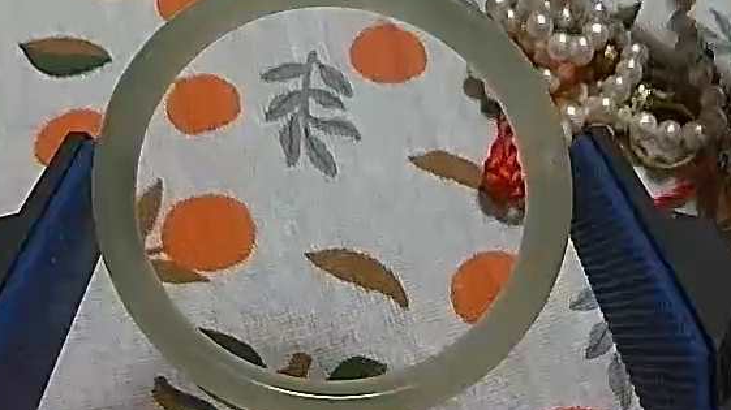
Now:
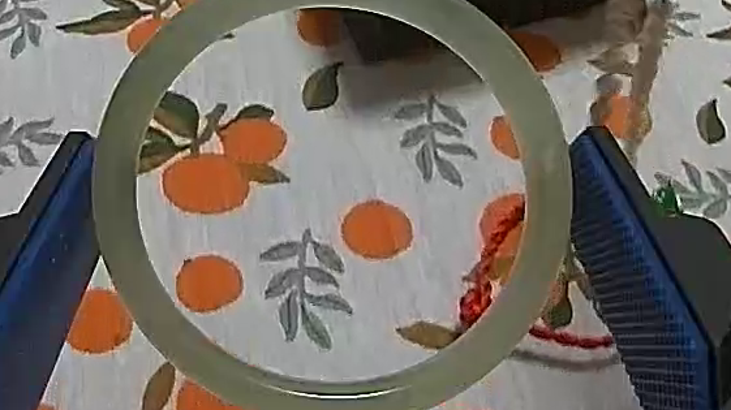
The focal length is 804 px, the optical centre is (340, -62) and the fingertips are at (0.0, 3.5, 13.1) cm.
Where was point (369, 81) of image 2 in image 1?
out of view
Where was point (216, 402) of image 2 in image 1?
[207, 232]
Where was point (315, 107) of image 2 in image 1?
out of view
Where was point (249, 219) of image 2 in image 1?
[250, 40]
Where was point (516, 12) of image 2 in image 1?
out of view
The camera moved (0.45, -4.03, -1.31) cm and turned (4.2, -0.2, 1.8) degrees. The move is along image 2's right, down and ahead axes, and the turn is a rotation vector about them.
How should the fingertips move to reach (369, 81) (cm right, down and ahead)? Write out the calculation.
Match in image 1: out of view, so can't triangulate
Estimated depth ≈ 28.0 cm
Right of the camera = (x - centre x) * depth / focal length = (369 - 340) * 28.0 / 804 = 1.0 cm
Down from the camera = (y - centre y) * depth / focal length = (81 - (-62)) * 28.0 / 804 = 5.0 cm
Offset = (right, down, depth) - fingertips = (1.0, 5.0, 28.0) - (0.0, 3.5, 13.1) = (1.0, 1.5, 14.9) cm
Would closing now pinch that exact spot? no
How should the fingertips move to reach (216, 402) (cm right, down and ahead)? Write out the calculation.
Match in image 1: (207, 232)
Lens distortion: too large to triangulate
Estimated depth ≈ 18.5 cm
Right of the camera ≈ -3.3 cm
Down from the camera ≈ 12.3 cm
Offset = (right, down, depth) - fingertips = (-3.3, 12.3, 18.5) - (0.0, 3.5, 13.1) = (-3.3, 8.8, 5.4) cm
Would closing now pinch that exact spot? no
